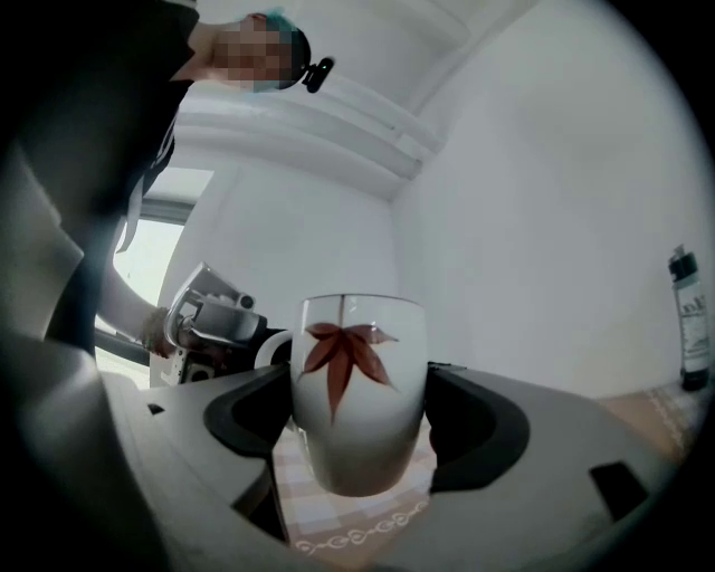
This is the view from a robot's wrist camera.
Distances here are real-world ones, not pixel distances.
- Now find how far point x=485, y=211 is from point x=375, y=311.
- 693 millimetres.
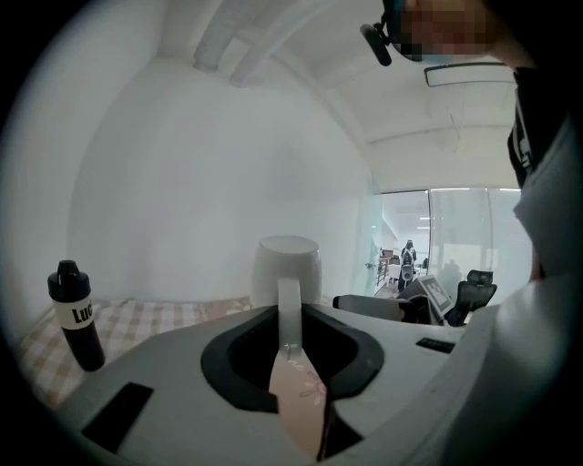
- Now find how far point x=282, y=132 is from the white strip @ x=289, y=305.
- 961 millimetres.
